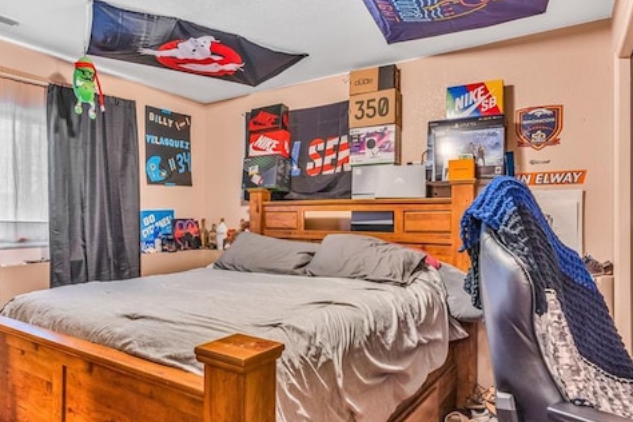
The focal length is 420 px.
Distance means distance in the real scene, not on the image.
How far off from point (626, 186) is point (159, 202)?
3.30 metres

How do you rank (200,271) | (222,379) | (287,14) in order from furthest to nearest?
(200,271) → (287,14) → (222,379)

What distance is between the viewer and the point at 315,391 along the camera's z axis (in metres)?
1.30

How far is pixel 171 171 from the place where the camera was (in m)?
3.81

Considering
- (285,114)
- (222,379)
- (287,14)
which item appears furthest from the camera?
(285,114)

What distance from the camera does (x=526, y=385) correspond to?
1130mm

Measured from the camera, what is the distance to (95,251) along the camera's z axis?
306 centimetres

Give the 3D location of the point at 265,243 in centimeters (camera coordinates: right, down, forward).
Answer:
(-40, 25, 316)

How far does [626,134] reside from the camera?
2353 mm

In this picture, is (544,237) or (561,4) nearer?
(544,237)

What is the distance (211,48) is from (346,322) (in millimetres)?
2061

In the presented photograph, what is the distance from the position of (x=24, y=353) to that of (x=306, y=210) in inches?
90.5

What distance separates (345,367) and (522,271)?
26.5 inches

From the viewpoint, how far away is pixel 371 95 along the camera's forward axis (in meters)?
3.23

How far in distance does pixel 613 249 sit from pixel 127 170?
3.33 metres

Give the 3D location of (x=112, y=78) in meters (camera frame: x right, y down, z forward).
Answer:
(-1.65, -1.07, 3.32)

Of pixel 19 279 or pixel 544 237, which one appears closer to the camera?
pixel 544 237

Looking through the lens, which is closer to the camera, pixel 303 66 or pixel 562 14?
pixel 562 14

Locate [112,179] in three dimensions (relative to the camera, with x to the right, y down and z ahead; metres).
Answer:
(-1.61, -0.25, 3.23)

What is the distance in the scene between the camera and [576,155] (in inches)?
106

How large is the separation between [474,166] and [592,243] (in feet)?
2.64

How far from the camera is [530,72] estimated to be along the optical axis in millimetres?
2844

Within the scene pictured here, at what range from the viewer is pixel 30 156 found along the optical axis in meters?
2.81
